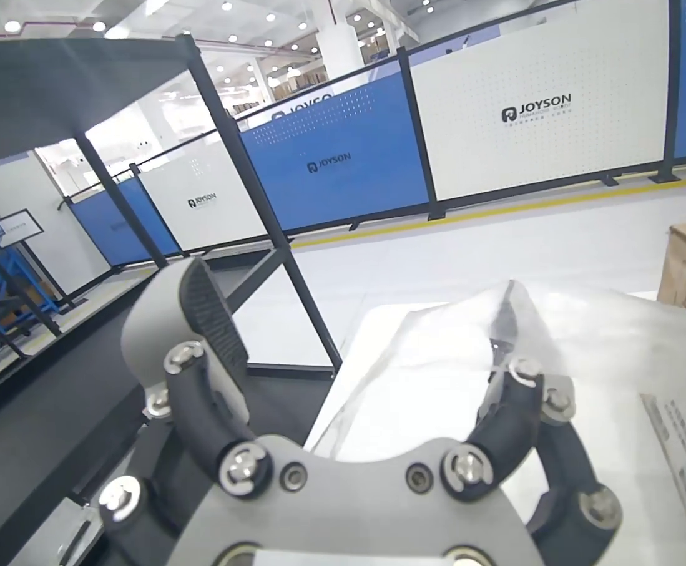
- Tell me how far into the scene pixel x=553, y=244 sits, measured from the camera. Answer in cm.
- 157 centimeters.
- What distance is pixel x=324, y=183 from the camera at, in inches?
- 99 inches.
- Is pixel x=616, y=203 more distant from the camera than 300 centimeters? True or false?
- False.
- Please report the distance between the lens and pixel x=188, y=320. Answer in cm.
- 9 centimeters.
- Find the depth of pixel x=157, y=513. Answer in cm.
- 7 centimeters.
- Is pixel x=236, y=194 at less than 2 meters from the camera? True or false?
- False.
